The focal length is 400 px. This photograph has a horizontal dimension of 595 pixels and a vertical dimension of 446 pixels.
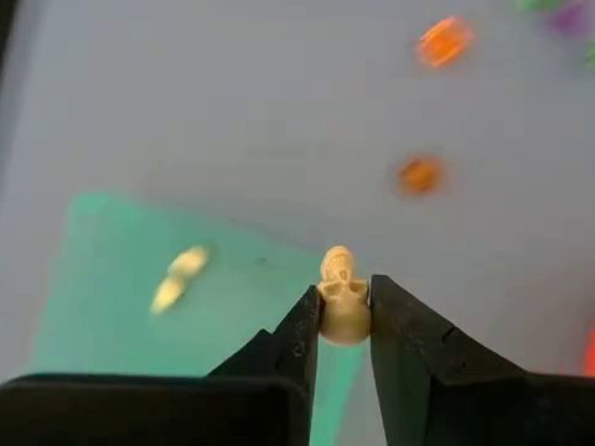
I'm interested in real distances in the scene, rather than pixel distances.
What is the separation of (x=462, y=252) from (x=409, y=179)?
56 millimetres

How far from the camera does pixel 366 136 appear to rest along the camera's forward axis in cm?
26.3

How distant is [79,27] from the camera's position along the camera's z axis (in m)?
0.305

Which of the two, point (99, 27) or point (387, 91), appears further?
point (99, 27)

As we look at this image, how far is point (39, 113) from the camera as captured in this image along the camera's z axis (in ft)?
1.018

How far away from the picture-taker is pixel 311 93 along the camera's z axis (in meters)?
0.270

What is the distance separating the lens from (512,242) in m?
0.245

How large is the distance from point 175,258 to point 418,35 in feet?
0.726

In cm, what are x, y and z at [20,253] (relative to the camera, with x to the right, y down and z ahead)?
(-22.1, 2.4, 31.2)

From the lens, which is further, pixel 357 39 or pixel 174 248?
pixel 174 248

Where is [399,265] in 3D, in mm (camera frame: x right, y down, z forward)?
(65, 27, 258)

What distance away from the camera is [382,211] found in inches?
10.24

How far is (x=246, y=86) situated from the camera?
0.279 meters

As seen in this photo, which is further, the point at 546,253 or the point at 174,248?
the point at 174,248

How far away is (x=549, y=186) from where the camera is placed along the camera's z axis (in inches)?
9.52

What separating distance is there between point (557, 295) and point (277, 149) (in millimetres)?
196

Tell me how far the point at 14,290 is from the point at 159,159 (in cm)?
16.3

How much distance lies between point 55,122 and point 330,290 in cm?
30.1

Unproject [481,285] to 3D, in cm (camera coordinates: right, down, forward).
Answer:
(11.4, 3.9, 24.9)

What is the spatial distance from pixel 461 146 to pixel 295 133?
106 mm

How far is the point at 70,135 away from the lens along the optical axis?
1.000 feet
